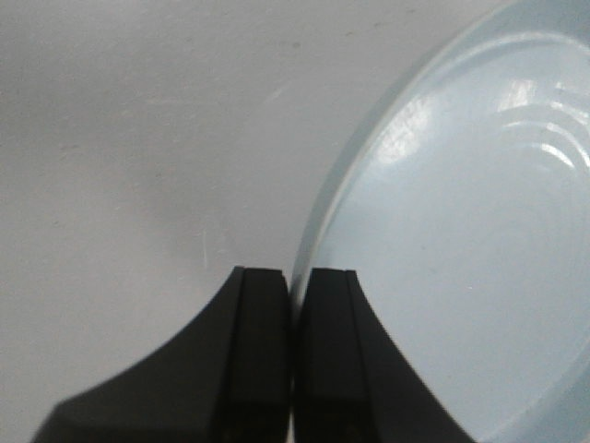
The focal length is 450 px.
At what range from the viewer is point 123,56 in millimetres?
201

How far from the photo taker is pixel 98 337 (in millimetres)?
221

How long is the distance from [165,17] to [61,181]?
87 mm

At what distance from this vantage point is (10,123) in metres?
0.197

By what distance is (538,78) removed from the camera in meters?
0.143

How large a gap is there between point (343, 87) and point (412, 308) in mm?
118

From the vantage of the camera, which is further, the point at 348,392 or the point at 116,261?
the point at 116,261

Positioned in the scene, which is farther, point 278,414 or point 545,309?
point 545,309

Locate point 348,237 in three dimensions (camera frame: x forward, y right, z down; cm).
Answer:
(13.5, 1.6, 1.1)

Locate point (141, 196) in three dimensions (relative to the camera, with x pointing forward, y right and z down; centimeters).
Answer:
(21.4, -7.3, -0.2)

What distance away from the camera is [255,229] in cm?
22.8

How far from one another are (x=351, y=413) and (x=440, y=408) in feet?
0.044

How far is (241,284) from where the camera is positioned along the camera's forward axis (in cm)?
10.4

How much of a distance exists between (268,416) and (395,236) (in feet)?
0.268

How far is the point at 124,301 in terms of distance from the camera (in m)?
0.221

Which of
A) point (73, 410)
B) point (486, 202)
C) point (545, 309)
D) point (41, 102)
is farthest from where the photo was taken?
point (41, 102)

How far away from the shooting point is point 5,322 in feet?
0.693

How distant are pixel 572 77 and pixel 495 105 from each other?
31 mm

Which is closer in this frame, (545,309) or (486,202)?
(486,202)

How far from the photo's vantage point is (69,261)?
8.36 inches

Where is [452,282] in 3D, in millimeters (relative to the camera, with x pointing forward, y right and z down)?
(154, 53, 28)

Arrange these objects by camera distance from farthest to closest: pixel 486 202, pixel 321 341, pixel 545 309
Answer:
pixel 545 309
pixel 486 202
pixel 321 341

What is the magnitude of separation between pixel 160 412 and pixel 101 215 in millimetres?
167
